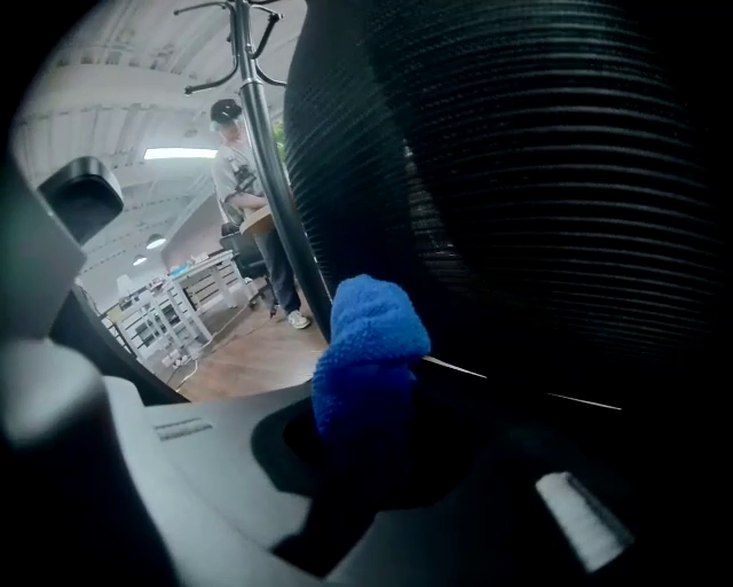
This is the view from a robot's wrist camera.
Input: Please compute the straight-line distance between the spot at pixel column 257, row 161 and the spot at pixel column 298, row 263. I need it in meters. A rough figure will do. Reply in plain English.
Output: Going straight from the spot at pixel column 257, row 161 to the spot at pixel column 298, row 263 covers 0.22 meters.
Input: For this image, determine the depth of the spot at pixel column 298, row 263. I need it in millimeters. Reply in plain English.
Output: The spot at pixel column 298, row 263 appears at a camera distance of 336 millimeters.
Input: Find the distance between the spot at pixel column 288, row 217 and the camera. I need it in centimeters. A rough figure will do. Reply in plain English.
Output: The spot at pixel column 288, row 217 has a depth from the camera of 30 centimeters.
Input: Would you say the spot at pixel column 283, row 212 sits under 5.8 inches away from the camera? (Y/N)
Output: N
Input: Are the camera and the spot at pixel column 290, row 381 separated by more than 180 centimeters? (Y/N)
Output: N
